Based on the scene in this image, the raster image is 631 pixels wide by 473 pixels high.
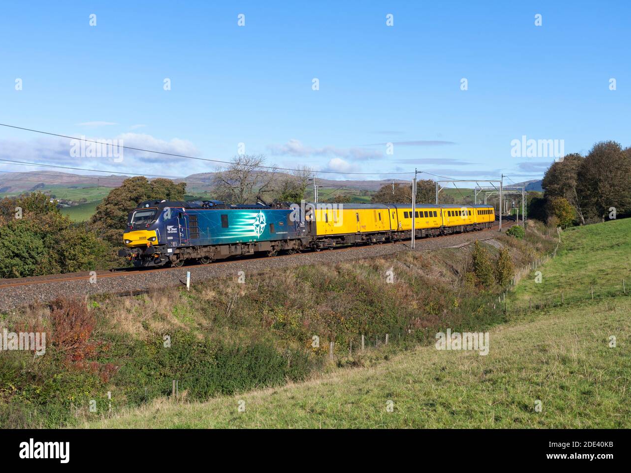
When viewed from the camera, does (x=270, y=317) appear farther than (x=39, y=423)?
Yes

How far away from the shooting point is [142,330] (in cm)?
1904

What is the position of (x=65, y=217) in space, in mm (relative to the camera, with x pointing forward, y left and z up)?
(46971, 23065, 1758)

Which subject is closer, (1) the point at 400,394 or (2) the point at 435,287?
(1) the point at 400,394

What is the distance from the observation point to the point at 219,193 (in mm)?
70520

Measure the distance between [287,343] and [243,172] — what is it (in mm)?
48918

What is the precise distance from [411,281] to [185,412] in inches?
974

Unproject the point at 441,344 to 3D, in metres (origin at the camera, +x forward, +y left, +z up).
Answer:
(25.33, -6.26, -5.39)

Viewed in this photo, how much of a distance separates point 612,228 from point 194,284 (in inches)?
2942

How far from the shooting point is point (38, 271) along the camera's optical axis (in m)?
39.7

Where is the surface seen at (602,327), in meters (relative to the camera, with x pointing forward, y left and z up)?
(21.28, -12.00, -3.80)

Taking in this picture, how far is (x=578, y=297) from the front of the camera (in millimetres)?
36472

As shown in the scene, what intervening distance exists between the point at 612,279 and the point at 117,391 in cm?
4069

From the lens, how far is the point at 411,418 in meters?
11.0

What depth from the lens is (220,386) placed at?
60.2ft

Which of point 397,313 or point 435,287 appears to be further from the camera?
point 435,287

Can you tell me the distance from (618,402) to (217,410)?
9.57 m

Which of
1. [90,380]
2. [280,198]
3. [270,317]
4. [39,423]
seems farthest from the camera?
[280,198]

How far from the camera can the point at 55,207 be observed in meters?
58.8

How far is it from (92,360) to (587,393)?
14617 millimetres

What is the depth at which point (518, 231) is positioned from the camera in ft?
225

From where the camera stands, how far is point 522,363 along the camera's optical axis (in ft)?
49.4
